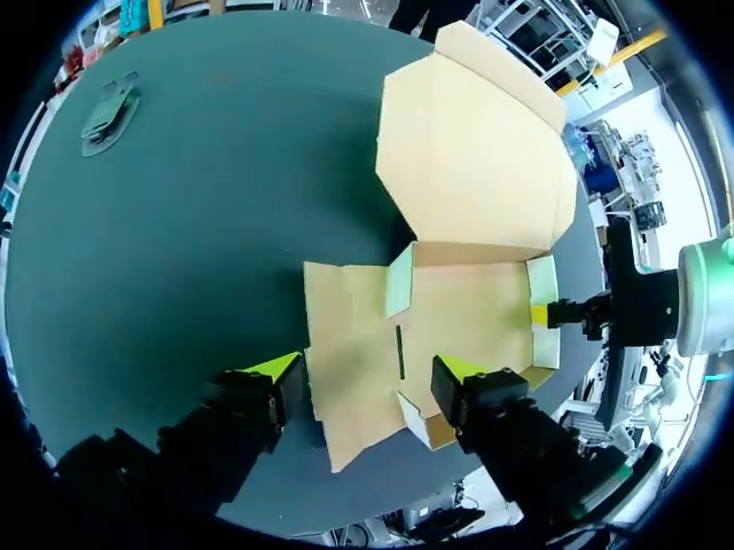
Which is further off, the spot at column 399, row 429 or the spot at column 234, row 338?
spot at column 399, row 429
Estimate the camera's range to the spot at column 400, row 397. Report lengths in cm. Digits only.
16.6
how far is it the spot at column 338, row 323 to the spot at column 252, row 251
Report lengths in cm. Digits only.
7.8
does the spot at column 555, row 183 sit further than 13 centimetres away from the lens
Yes.
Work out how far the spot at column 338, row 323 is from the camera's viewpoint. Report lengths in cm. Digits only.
16.4
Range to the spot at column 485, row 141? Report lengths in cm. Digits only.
14.4
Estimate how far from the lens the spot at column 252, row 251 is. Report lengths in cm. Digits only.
15.3
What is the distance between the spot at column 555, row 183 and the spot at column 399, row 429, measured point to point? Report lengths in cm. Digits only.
28.1
